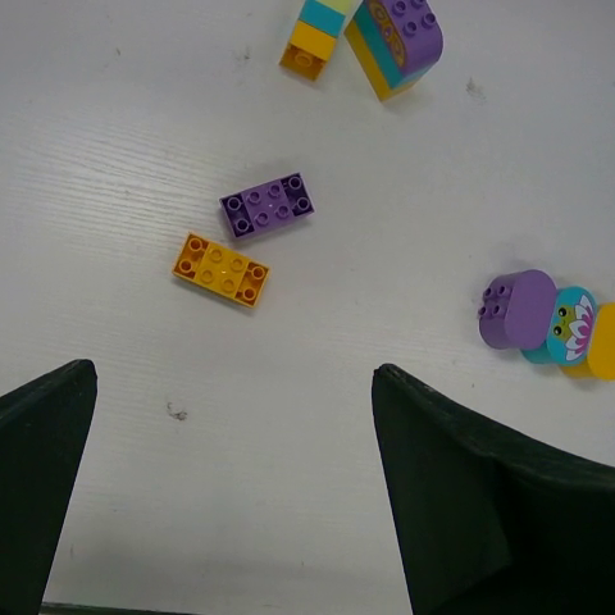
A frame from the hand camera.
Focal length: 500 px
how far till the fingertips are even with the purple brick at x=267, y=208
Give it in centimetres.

About 20.4 cm.

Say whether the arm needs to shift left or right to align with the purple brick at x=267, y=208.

Right, as far as I can tell.

